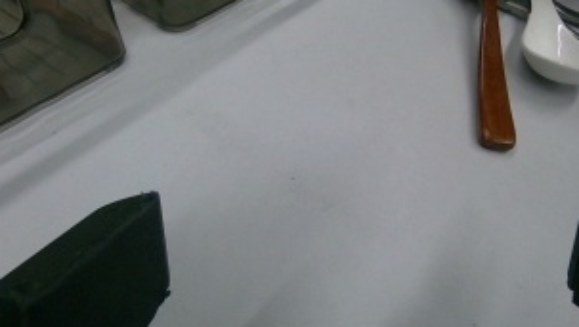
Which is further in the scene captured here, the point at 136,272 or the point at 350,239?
the point at 350,239

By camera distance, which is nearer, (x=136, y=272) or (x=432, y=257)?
(x=136, y=272)

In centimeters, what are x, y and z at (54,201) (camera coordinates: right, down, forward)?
(-8.1, 1.3, 15.2)

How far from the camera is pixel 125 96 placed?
7.31 inches

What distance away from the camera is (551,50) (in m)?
0.20

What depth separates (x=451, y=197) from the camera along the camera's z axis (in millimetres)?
157

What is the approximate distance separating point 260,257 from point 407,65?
4.98 inches

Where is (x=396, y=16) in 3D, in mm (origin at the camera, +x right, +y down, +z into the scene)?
(62, -84, 235)

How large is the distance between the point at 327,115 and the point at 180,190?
0.07 metres

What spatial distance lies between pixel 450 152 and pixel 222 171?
9.5cm

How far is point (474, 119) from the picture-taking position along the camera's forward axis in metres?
0.18

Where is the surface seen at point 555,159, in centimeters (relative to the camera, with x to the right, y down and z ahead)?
(11.7, -0.2, 17.1)

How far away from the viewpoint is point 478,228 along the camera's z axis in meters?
0.15

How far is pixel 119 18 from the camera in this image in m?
0.22

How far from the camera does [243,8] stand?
23.2cm

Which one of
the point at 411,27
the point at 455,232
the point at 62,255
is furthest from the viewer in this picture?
the point at 411,27

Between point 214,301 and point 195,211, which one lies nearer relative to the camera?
point 214,301

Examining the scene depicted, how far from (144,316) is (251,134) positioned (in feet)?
0.35

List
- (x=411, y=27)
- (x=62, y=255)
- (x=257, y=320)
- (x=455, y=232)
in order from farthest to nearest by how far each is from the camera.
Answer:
(x=411, y=27) > (x=455, y=232) > (x=257, y=320) > (x=62, y=255)

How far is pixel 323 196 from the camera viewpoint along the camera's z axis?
15.6cm

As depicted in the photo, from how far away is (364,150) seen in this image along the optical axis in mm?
171

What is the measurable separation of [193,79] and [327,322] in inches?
4.86

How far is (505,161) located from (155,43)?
6.74 inches
